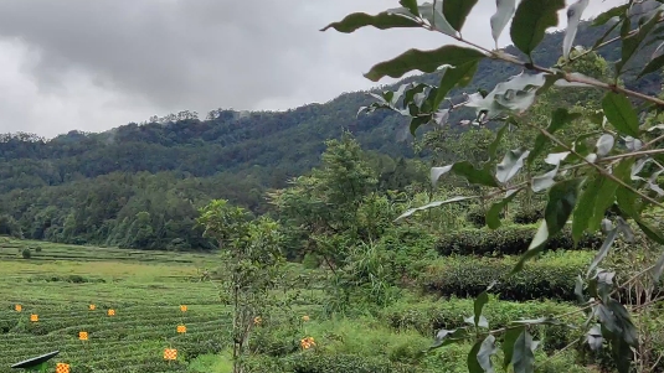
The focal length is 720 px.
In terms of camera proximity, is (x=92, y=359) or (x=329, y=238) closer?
(x=92, y=359)

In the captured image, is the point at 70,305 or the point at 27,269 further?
the point at 27,269

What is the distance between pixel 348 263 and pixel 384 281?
1.05 meters

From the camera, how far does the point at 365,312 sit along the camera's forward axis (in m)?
14.6

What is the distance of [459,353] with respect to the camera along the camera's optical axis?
11164 mm

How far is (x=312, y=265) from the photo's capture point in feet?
68.5

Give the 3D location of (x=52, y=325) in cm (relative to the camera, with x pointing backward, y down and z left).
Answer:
(-1803, 367, 735)

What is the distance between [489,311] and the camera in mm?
10704

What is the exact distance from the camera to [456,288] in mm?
14448

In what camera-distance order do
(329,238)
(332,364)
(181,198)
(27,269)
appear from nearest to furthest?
1. (332,364)
2. (329,238)
3. (27,269)
4. (181,198)

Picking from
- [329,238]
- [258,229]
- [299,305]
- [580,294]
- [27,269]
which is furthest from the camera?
[27,269]

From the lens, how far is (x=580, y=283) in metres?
1.34

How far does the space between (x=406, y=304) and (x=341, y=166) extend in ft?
23.9

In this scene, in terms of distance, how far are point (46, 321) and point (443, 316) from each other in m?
11.5

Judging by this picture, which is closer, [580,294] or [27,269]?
[580,294]

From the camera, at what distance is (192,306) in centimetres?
2440

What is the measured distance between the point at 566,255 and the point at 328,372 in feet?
19.9

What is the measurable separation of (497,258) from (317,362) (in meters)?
5.89

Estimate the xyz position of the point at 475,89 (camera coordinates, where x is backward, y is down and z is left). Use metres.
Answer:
(-1.40, -0.17, -0.26)

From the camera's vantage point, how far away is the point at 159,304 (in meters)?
25.1

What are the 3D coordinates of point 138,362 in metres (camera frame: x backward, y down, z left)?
(-12.49, 3.18, 3.47)

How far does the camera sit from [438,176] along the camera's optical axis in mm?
1157

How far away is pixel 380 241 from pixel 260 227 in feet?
32.3
